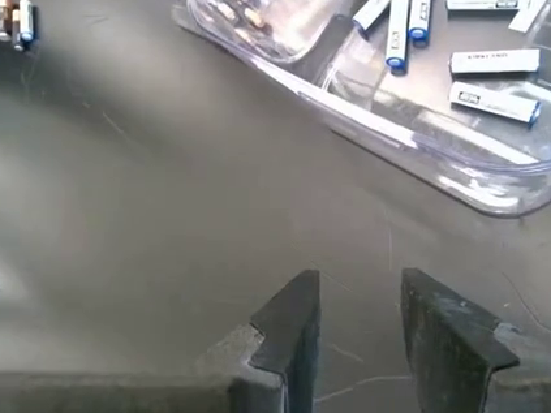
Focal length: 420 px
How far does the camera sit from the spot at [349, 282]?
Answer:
229 millimeters.
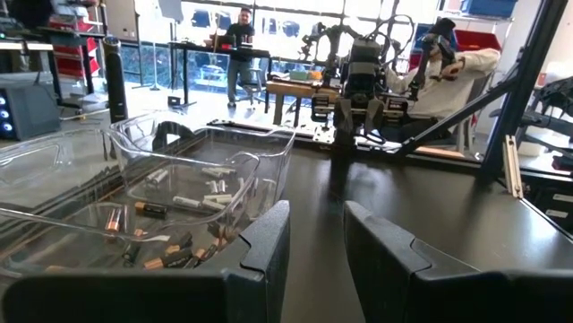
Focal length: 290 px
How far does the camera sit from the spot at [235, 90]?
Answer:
3198 millimeters.
